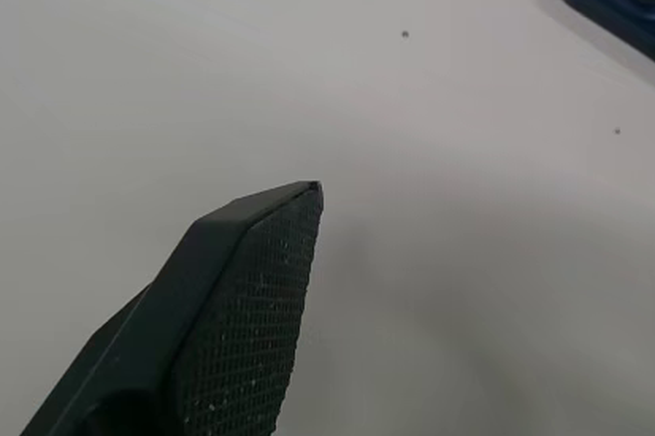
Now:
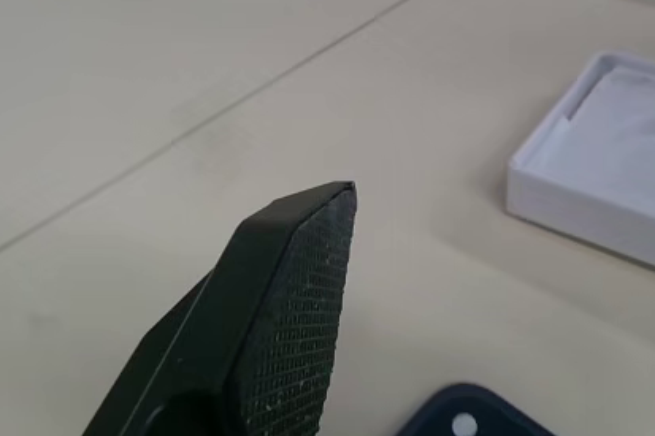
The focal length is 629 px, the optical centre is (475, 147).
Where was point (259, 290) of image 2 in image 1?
on the gripper
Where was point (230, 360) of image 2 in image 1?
on the gripper
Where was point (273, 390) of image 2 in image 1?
on the gripper
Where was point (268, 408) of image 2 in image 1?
on the gripper
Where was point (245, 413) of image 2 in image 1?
on the gripper
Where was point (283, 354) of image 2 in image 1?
on the gripper
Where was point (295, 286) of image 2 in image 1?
on the gripper
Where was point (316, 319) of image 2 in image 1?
on the gripper
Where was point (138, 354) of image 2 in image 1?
on the gripper
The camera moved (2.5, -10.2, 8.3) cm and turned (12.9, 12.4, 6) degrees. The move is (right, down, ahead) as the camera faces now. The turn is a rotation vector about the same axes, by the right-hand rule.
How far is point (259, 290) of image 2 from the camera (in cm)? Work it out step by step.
Same point in image 1: it moves with the camera, so can't triangulate
Depth ≈ 6.6 cm
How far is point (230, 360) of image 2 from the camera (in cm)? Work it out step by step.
Same point in image 1: it moves with the camera, so can't triangulate
Depth ≈ 5.9 cm
